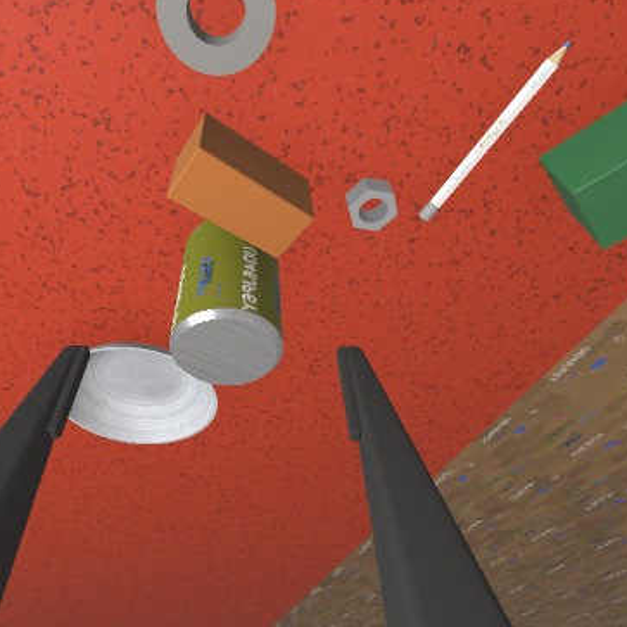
I need to center on the nut. Shift left or right?
[A] right [B] left
A
How far am I from point (x=204, y=297), measured at the fingertips?
[A] 3 centimeters [B] 7 centimeters [C] 36 centimeters [D] 16 centimeters
D
whats the distance to the box at (x=240, y=187) from the gripper fingers
[A] 10 centimeters [B] 32 centimeters [C] 18 centimeters
C
The roll of tape at (x=204, y=44) sideways from the fingers: how far? No need to be exact.
left: 2 centimeters
Measure the sideways offset of the pencil from the jaws.
[A] left: 17 centimeters [B] right: 17 centimeters
B
What's the lateral misalignment of the bowl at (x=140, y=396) relative to the jaws?
[A] right: 11 centimeters [B] left: 11 centimeters
B
Along the direction of approach, how far does the roll of tape at (x=204, y=44) lie ahead of the tips?
[A] 35 centimeters [B] 59 centimeters [C] 20 centimeters
C
Which side would I find point (x=446, y=313) on relative to my fingers, left or right?
[A] left [B] right
B
